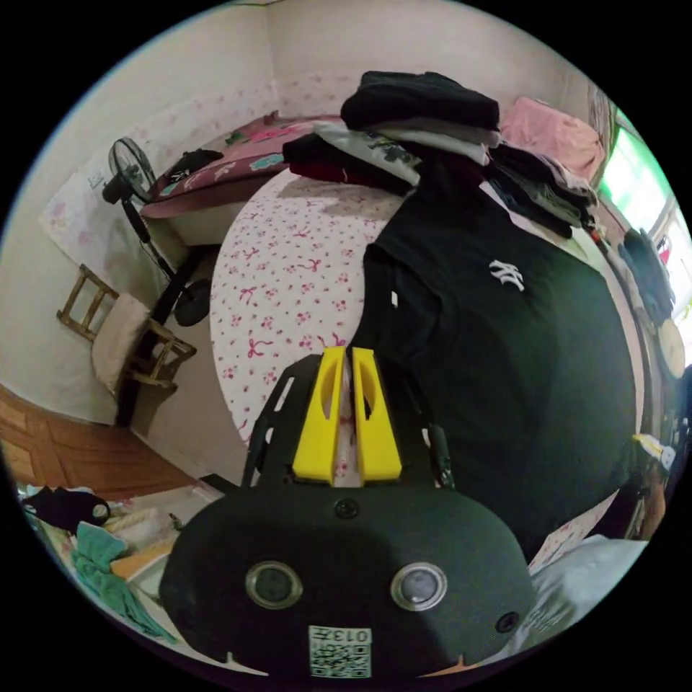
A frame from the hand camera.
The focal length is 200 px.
> In this picture, how far from the camera is point (478, 233) (mm)? Reply in plain English.
The image puts point (478, 233) at a depth of 323 mm.
> Between point (229, 290) and point (232, 246), what's the distance (mm)? Reply in plain English.
A straight line from point (229, 290) to point (232, 246) would be 119 mm long.
> depth check: point (229, 290) vs point (201, 254), which is farther
Reply in plain English.
Between point (229, 290) and point (201, 254), the one lying at greater depth is point (201, 254).
> the depth at point (207, 421) (mm)? Reply in plain English.
From where the picture was taken, point (207, 421) is about 1044 mm away.
> From where this photo was taken, how far away is point (232, 246) (mm)? Reply in plain English.
Along the camera's viewing axis, point (232, 246) is 331 mm out.
> distance from point (463, 259) to point (324, 238) (mm)? Reply in plain English.
Point (463, 259) and point (324, 238) sit about 246 mm from each other.
